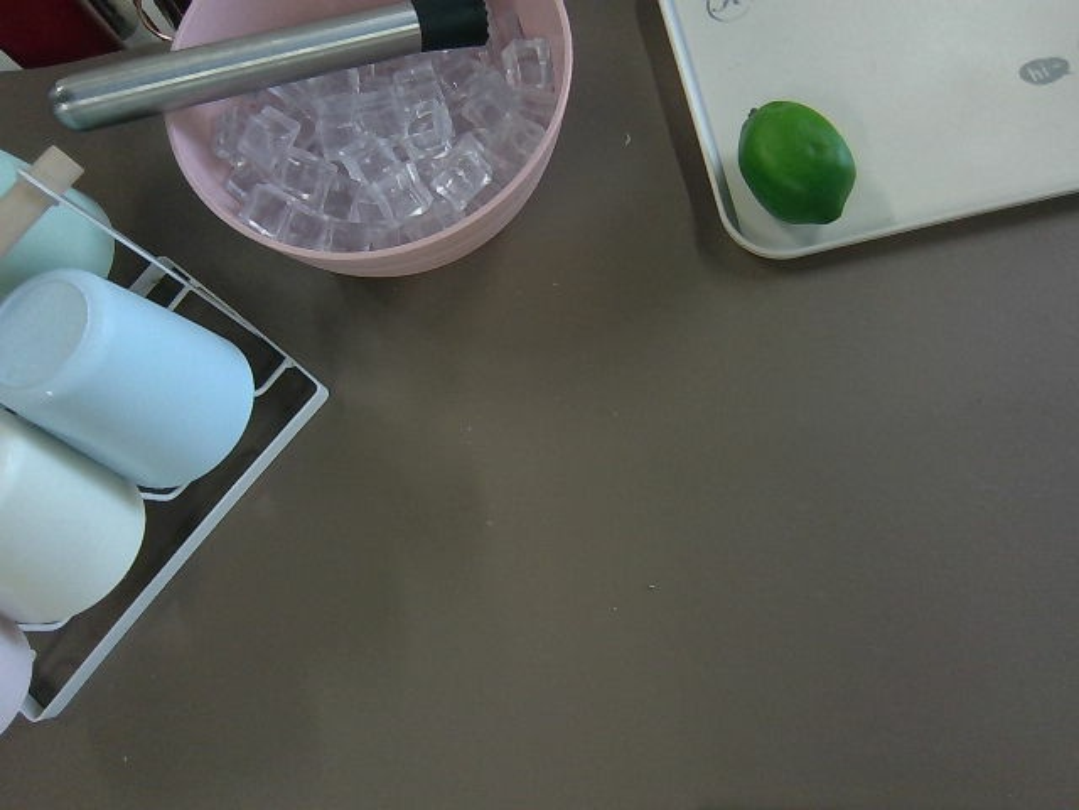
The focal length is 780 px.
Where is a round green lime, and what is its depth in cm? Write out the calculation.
Position in the image: (799, 164)
Edge pixels: (738, 139), (851, 187)
Size in the image = √((851 − 738)² + (187 − 139)²) = 123 px
Actual size ≈ 6.3 cm
Distance from the camera = focal length × actual size ÷ size in the image = 780 × 6.3 ÷ 123 = 40.0 cm
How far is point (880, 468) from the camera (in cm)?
40.2
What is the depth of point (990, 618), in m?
0.38
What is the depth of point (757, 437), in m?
0.41
